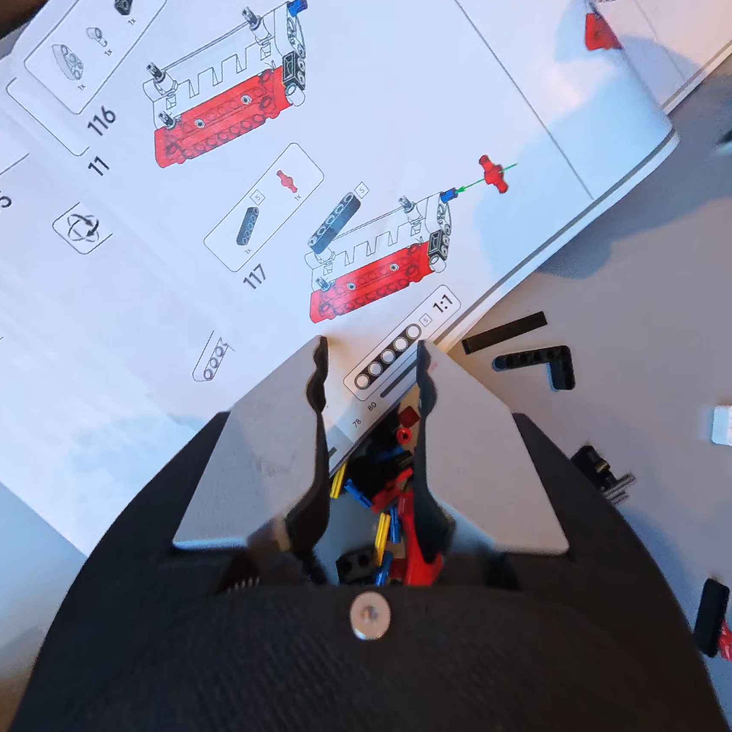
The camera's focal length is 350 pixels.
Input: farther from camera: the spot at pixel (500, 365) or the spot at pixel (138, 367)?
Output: The spot at pixel (500, 365)
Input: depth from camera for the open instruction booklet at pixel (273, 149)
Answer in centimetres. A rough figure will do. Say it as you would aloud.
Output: Fourteen centimetres
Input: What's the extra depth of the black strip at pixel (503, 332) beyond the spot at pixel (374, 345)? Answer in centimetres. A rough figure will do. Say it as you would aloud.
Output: Three centimetres
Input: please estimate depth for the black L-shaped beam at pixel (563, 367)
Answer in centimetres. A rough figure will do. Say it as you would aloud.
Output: Eighteen centimetres
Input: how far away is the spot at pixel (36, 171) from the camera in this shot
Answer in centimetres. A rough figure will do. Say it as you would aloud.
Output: Fourteen centimetres
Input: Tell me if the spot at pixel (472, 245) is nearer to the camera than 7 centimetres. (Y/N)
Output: N
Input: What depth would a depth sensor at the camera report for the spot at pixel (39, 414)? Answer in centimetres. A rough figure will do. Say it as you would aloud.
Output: Thirteen centimetres
